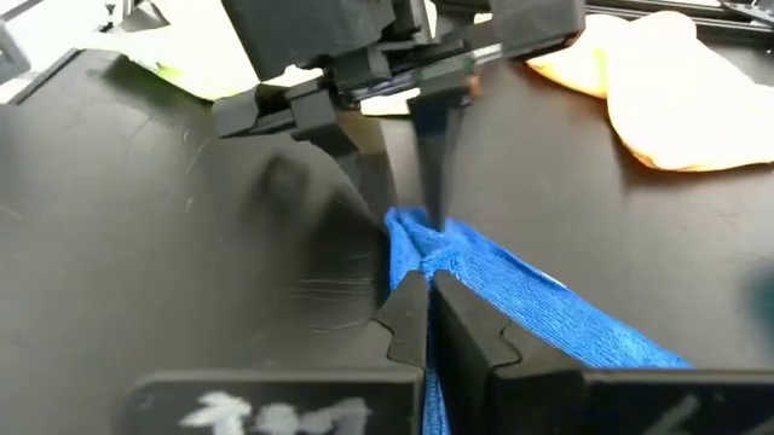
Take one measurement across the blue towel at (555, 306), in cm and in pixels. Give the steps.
True size ≈ 14.8 cm
Endpoints: (391, 241), (666, 350)
Apparent size = √((666 - 391)² + (350 - 241)²) = 296 px
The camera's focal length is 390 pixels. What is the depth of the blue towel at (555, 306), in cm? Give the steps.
Depth = focal length × true size / apparent size = 390 × 14.8 / 296 = 19.5 cm
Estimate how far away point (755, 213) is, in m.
0.27
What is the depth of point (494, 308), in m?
0.08
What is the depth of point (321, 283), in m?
0.20
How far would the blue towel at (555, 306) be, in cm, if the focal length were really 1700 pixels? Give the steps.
Depth = focal length × true size / apparent size = 1700 × 14.8 / 296 = 85.0 cm
